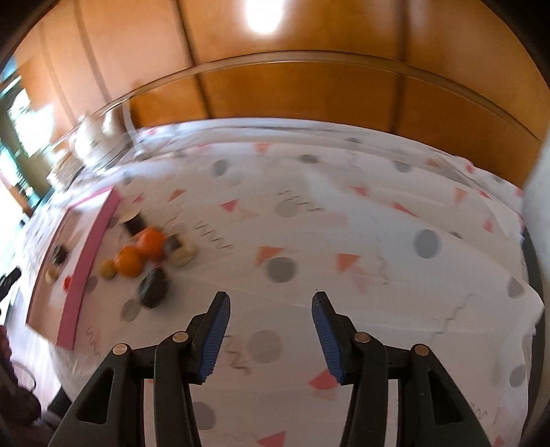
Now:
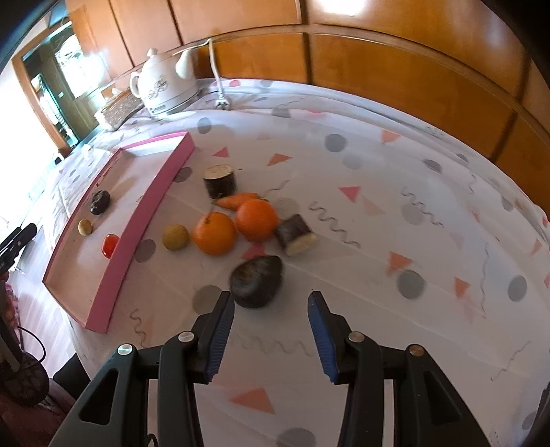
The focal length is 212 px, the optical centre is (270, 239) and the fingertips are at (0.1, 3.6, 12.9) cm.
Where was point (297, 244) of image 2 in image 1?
[178, 256]
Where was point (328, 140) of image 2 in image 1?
[215, 167]
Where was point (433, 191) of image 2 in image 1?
[309, 181]
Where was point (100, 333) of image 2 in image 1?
[68, 350]
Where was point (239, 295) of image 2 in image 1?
[139, 301]
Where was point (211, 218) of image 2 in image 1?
[123, 251]
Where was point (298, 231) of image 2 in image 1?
[174, 247]
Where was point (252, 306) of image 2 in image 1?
[149, 307]
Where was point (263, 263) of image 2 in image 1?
[152, 274]
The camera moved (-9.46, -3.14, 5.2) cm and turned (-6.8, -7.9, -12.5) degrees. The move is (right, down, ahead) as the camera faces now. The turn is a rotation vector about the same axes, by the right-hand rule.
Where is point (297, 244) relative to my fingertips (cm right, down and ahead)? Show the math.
Match in image 1: (178, 256)
Lens distortion: too large to triangulate
Depth ~ 17.8 cm
Right of the camera = (x - centre x) * depth / focal length = (297 - 270) * 17.8 / 212 = 2.3 cm
Down from the camera = (y - centre y) * depth / focal length = (244 - 239) * 17.8 / 212 = 0.4 cm
From the fingertips = (right, down, depth) - fingertips = (2.3, 0.4, 17.8) - (0.1, 3.6, 12.9) = (2.2, -3.2, 4.9) cm
Between the fingers? no
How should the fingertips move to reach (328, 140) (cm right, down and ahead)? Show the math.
Match in image 1: (215, 167)
Lens distortion: too large to triangulate
Depth ~ 26.2 cm
Right of the camera ~ 8.1 cm
Down from the camera ~ -13.8 cm
From the fingertips = (right, down, depth) - fingertips = (8.1, -13.8, 26.2) - (0.1, 3.6, 12.9) = (8.0, -17.4, 13.3) cm
Between the fingers? no
